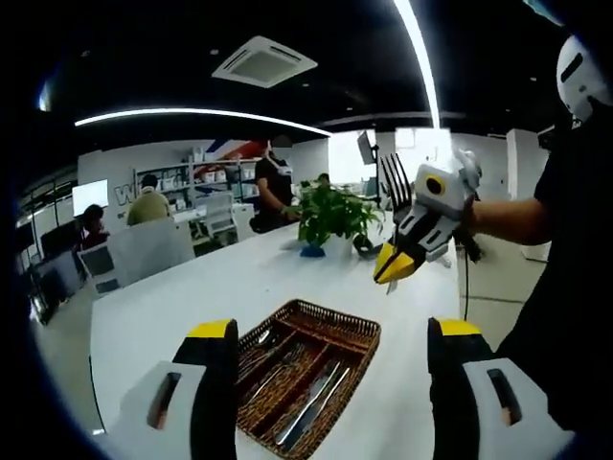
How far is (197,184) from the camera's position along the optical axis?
13.188 feet

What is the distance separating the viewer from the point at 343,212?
30.44 inches

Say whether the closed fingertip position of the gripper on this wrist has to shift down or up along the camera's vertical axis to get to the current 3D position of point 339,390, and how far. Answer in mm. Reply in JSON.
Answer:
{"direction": "down", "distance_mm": 237}

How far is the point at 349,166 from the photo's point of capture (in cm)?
526.2

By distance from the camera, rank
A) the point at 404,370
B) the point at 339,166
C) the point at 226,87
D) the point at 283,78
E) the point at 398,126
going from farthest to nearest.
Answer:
1. the point at 339,166
2. the point at 398,126
3. the point at 226,87
4. the point at 283,78
5. the point at 404,370

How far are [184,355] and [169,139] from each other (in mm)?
5360

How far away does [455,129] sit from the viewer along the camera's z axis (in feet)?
12.051

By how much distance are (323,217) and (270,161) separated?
39.62 inches

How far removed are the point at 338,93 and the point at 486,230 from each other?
3974 mm

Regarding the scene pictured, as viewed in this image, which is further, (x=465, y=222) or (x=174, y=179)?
(x=174, y=179)

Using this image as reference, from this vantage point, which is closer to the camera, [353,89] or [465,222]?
[465,222]

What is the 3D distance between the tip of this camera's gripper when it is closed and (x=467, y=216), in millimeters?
254

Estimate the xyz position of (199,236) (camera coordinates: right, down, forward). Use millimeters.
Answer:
(-1817, 7, 2486)

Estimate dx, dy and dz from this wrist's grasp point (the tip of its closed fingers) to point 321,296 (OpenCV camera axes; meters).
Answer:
(-0.015, 0.143, 0.502)

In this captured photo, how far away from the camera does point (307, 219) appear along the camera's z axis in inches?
32.40

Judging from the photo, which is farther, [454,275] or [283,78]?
[283,78]

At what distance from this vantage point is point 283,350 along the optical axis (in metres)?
0.377

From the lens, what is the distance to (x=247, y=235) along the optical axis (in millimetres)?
2956

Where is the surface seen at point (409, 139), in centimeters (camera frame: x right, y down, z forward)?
(204.2, -238.0, 431.6)

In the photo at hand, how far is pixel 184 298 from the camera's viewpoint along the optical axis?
1.897 ft

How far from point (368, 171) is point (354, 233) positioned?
14.779 feet

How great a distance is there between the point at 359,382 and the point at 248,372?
8.36 inches

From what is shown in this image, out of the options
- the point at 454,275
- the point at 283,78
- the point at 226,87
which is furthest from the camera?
the point at 226,87

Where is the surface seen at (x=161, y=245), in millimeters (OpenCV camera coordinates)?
(-880, 53, 810)

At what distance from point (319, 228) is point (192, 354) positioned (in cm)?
74.7

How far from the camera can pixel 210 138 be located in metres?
4.098

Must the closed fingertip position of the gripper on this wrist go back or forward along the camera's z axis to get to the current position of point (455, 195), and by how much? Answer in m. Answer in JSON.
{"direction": "forward", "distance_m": 0.070}
